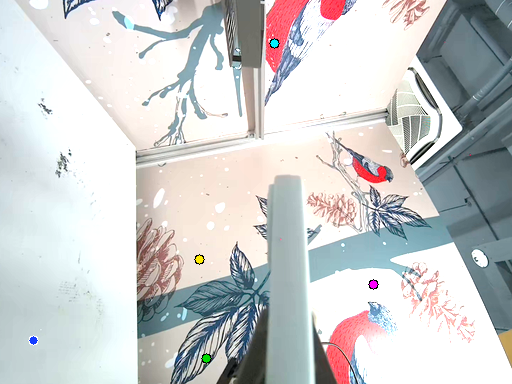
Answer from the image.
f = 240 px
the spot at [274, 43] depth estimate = 23.5 inches.
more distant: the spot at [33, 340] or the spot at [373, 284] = The spot at [373, 284].
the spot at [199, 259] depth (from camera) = 29.2 inches.
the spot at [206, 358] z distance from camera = 25.6 inches.
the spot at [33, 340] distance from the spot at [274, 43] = 26.8 inches.
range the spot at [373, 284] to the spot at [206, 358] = 19.4 inches.
